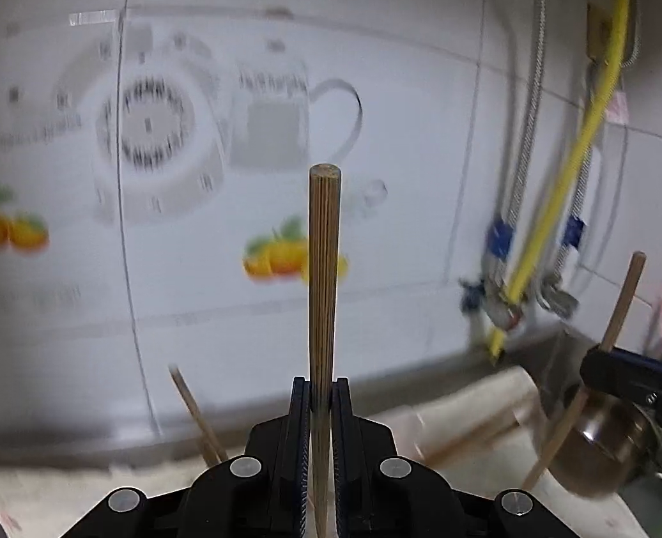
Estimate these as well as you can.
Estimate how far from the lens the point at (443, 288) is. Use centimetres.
44.6 centimetres.
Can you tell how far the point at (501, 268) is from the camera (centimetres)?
42.6 centimetres.
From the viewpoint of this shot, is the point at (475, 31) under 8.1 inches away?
Nope.
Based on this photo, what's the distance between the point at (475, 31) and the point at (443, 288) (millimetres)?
290 millimetres.
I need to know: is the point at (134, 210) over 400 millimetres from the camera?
Nope.
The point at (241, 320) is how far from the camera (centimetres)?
34.7 centimetres.
